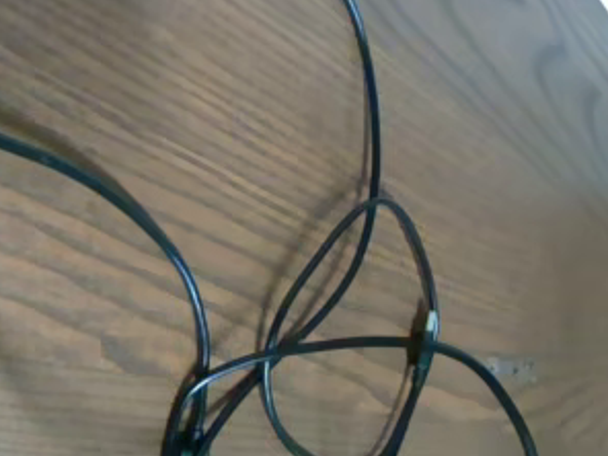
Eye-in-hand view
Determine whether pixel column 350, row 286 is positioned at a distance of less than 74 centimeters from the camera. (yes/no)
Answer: Yes
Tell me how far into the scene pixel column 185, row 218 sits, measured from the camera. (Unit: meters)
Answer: 0.273
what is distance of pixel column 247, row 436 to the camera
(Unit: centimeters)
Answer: 30.5
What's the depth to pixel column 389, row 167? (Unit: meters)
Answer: 0.375
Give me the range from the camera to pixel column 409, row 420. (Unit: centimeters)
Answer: 40.0
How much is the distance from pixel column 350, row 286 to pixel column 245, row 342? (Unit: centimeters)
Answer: 7.7
